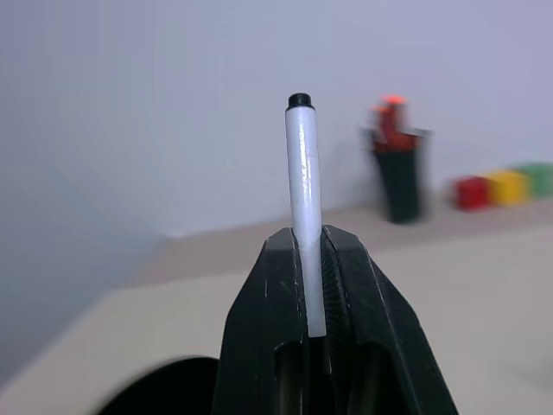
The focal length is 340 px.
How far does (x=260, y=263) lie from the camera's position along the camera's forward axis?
76 mm

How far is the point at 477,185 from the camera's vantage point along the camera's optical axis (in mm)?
490

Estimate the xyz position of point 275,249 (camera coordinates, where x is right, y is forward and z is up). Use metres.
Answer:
(0.000, 0.081, -0.010)

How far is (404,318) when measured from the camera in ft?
0.206

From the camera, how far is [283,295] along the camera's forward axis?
66 mm

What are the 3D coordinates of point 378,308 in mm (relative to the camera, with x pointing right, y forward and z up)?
(19, 63, -18)

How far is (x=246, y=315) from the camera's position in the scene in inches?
2.52

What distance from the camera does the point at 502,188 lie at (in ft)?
1.589

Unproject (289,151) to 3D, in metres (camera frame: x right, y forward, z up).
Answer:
(0.004, 0.103, 0.017)

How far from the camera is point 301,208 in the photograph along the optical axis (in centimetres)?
9.6

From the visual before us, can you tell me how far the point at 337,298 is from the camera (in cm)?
6.8

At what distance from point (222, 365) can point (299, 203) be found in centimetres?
5.1

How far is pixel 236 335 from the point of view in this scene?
61 millimetres
